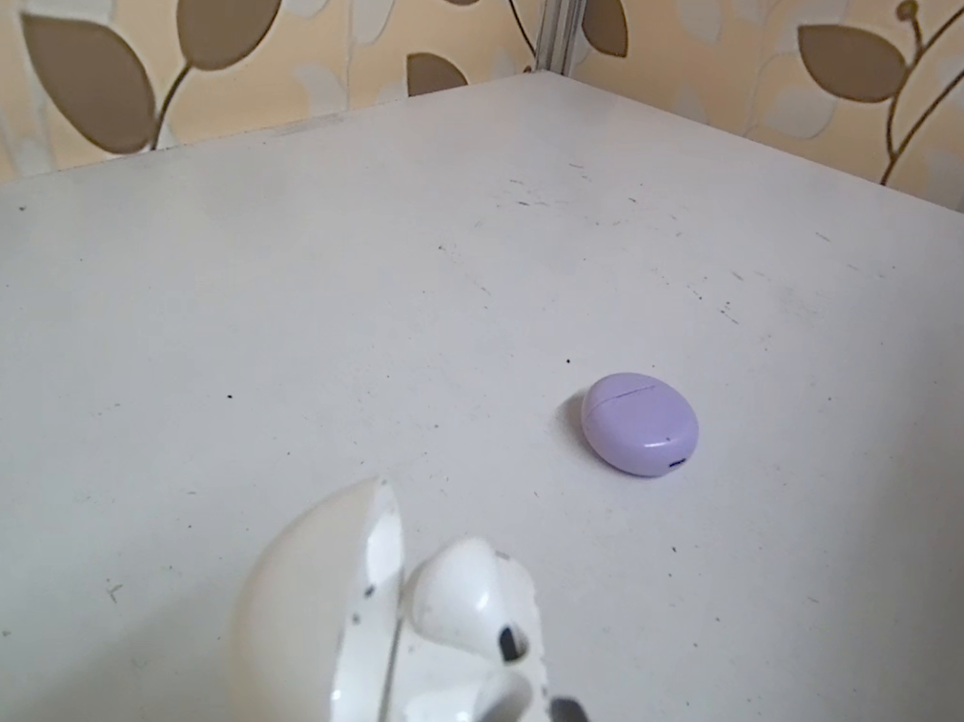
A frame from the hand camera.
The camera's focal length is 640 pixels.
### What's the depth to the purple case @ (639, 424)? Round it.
Approx. 26 cm

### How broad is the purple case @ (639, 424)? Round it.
Approx. 5 cm

